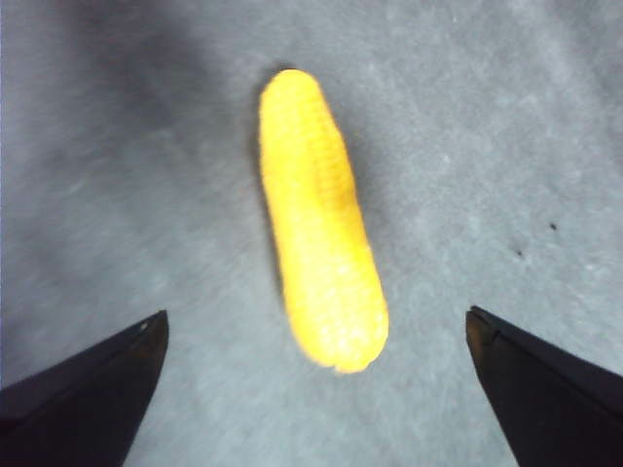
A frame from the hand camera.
The z-distance from the camera to the spot at pixel (473, 31) is 0.24 m.
Measured in 3D, the distance from the spot at pixel (473, 31) to the spot at pixel (51, 193) is 0.23 m.
As the crow flies, the spot at pixel (286, 122) to the spot at pixel (534, 126) is 0.14 m.
The spot at pixel (91, 101) appears at a camera distance of 0.21 m.
Looking at the spot at pixel (286, 122) and the spot at pixel (572, 378), the camera sits closer to the spot at pixel (572, 378).
